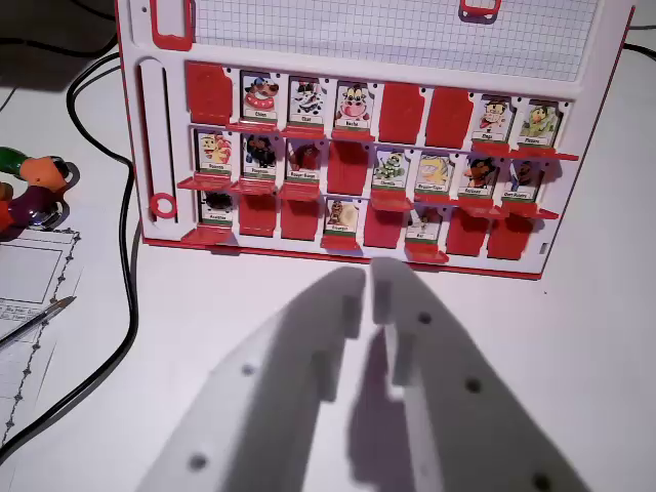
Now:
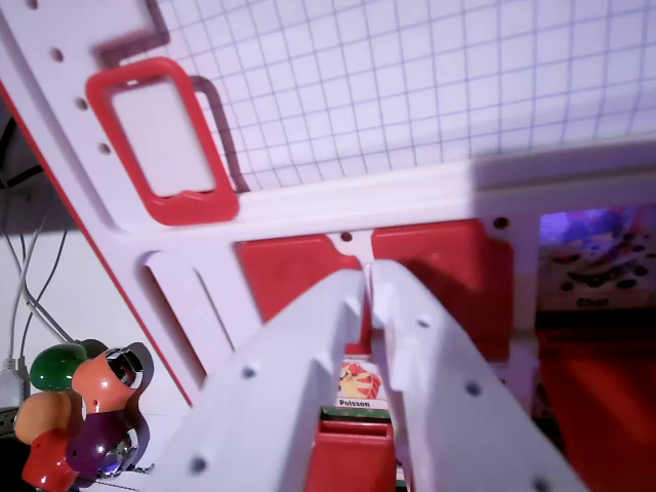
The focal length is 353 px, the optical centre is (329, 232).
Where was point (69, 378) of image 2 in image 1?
[18, 166]
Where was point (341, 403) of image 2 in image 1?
[210, 166]
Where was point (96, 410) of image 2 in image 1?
[37, 184]
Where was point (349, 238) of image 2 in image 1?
[229, 71]
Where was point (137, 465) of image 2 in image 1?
[57, 228]
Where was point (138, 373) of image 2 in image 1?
[70, 173]
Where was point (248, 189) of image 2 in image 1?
[195, 42]
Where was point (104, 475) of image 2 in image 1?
[32, 224]
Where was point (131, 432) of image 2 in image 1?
[58, 203]
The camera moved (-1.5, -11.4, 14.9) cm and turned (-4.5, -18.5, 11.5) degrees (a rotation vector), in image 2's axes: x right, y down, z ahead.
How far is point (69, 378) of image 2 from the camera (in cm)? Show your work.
Same point in image 1: (18, 166)
Lens distortion: small
With the camera's turn undone = (18, 166) rotated by (4.5, 18.5, -11.5) degrees = (170, 194)
Shift in y = 194 - 378 = -184 px
Pixels from centre = 194 - 232 = -38 px
Depth = (focal length * move down - pixels from centre * move ahead) / shift = (353 * (-11.4) - (-38) * 14.9) / (-184) = (-4024.2 - (-566.2)) / (-184) = -3458 / (-184) = 18.8 cm
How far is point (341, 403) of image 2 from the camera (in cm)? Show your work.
Same point in image 1: (210, 166)
Lens distortion: small
With the camera's turn undone = (210, 166) rotated by (4.5, 18.5, -11.5) degrees = (314, 155)
Shift in y = 155 - 403 = -248 px
Pixels from centre = 155 - 232 = -77 px
Depth = (focal length * move down - pixels from centre * move ahead) / shift = (353 * (-11.4) - (-77) * 14.9) / (-248) = (-4024.2 - (-1147.3)) / (-248) = -2876.9 / (-248) = 11.6 cm
